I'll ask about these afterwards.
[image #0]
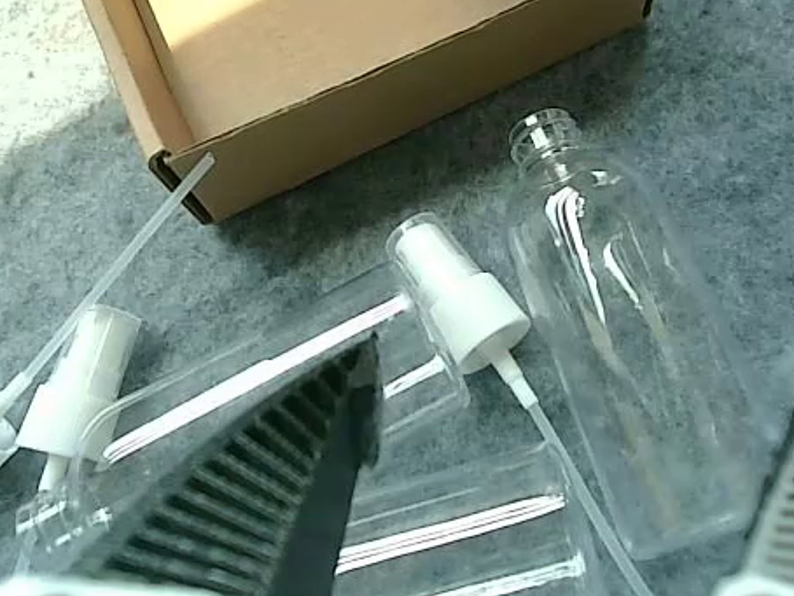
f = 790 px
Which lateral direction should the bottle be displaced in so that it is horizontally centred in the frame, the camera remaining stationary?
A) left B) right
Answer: A) left
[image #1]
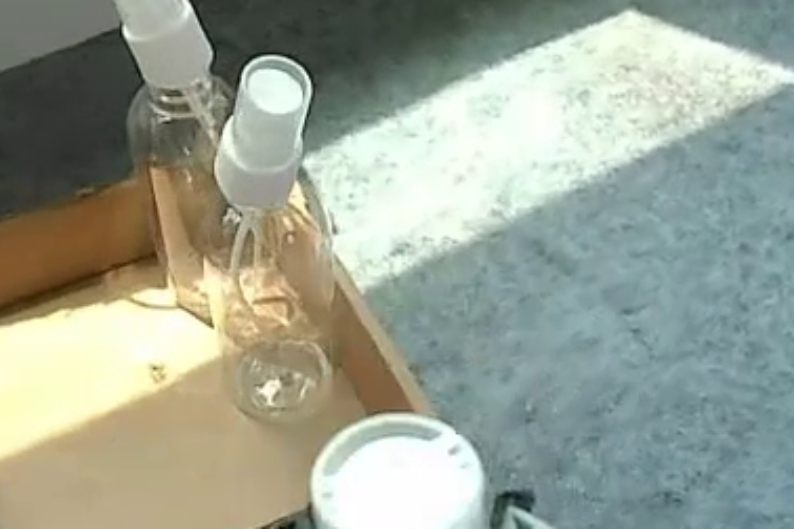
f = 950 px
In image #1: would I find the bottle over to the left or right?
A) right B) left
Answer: B) left
